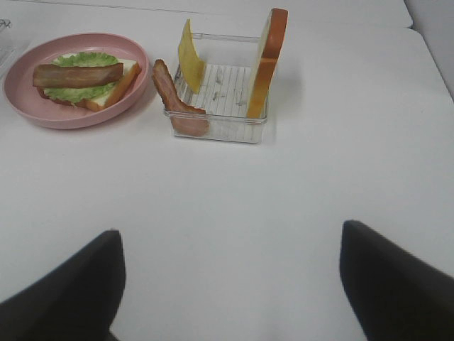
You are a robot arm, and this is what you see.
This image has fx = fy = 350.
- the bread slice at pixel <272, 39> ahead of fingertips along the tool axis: 32.6 cm
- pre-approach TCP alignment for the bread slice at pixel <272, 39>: 5.8 cm right, then 5.3 cm up
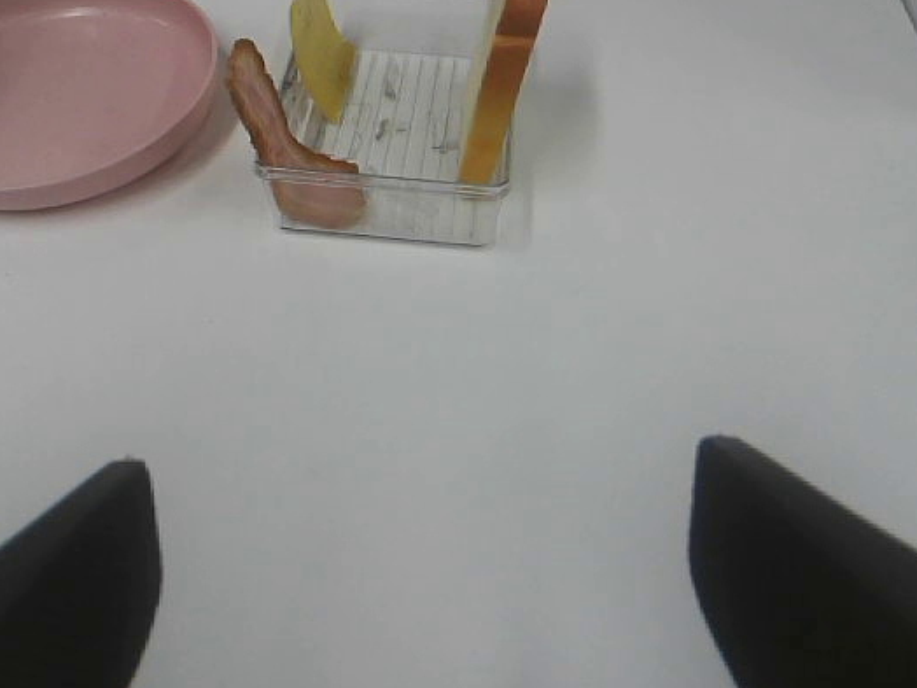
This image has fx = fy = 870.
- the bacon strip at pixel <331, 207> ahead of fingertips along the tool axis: 34.6 cm
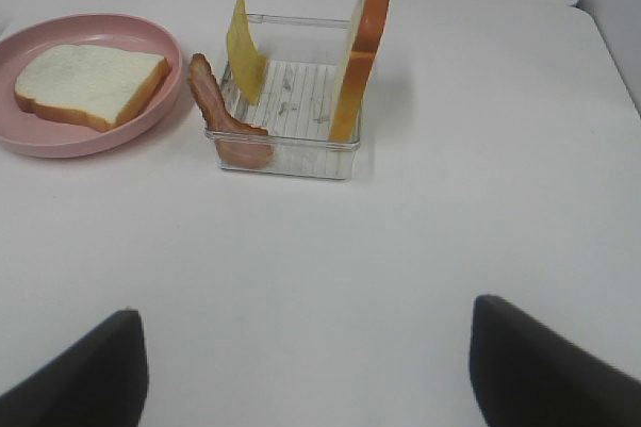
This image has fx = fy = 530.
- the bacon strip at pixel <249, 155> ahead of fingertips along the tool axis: 34.6 cm
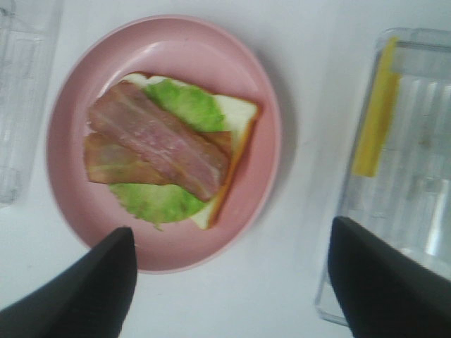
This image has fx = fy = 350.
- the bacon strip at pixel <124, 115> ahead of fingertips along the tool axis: 18.2 cm
